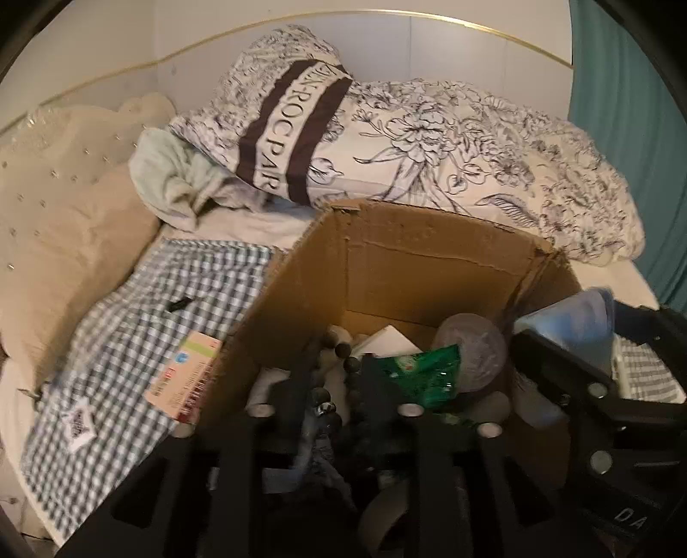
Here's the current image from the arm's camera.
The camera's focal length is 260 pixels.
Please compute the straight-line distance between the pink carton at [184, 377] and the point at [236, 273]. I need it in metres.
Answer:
0.180 meters
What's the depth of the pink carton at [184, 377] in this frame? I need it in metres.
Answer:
0.239 meters
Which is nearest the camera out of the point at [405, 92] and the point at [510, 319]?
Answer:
the point at [510, 319]
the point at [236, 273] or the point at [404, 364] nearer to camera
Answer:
the point at [404, 364]
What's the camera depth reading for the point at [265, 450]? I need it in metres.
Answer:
0.066 meters
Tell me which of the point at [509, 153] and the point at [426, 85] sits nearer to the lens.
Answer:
the point at [509, 153]
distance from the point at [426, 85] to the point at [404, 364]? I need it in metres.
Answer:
0.653 meters
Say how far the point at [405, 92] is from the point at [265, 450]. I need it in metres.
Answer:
0.696 meters
